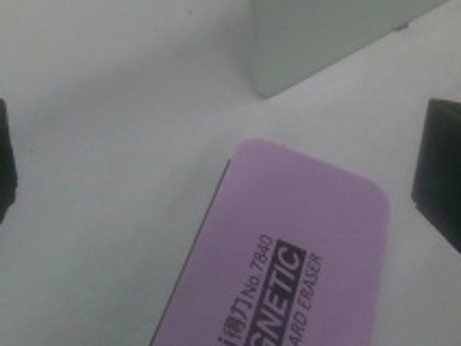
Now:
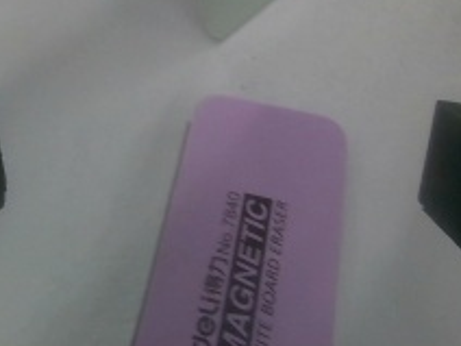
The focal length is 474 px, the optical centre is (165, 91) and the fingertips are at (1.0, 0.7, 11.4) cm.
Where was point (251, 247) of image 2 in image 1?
[278, 296]
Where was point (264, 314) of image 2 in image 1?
out of view
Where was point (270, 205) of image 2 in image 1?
[303, 256]
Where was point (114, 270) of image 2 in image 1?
[125, 302]
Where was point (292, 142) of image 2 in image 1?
[333, 197]
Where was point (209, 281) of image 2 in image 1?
[229, 323]
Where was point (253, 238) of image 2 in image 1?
[281, 286]
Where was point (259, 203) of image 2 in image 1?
[292, 252]
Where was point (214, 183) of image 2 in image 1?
[247, 221]
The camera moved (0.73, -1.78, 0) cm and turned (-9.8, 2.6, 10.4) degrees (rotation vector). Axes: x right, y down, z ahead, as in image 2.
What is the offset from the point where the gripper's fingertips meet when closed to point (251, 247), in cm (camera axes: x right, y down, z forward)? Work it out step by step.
In image 1: (278, 296)
Lens distortion: small
With the camera's turn undone = (278, 296) rotated by (9.8, -2.6, -10.4) degrees = (276, 184)
Shift in y = 184 - 247 = -63 px
Pixels from centre = 184 - 91 = 93 px
Depth = (focal length × move down - pixels from centre × move ahead) / shift = (474 × (-1.78) - 93 × 0) / (-63) = (-843.72 - 0) / (-63) = -843.72 / (-63) = 13.4 cm
Right of the camera = (x - centre x) × depth / focal length = (251 - 165) × 13.4 / 474 = 2.4 cm
Down from the camera = (y - centre y) × depth / focal length = (247 - 91) × 13.4 / 474 = 4.4 cm
From the fingertips = (right, down, depth) - fingertips = (2.4, 4.4, 13.4) - (1.0, 0.7, 11.4) = (1.4, 3.7, 2.0) cm
Would closing now pinch that exact spot? no
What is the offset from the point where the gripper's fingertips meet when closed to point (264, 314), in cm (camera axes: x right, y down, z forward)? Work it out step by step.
In image 1: out of view, so can't triangulate
Depth by eye ≈ 12.5 cm
Right of the camera = (x - centre x) × depth / focal length = (264 - 165) × 12.5 / 474 = 2.6 cm
Down from the camera = (y - centre y) × depth / focal length = (314 - 91) × 12.5 / 474 = 5.9 cm
From the fingertips = (right, down, depth) - fingertips = (2.6, 5.9, 12.5) - (1.0, 0.7, 11.4) = (1.6, 5.2, 1.1) cm
Would closing now pinch that exact spot? no
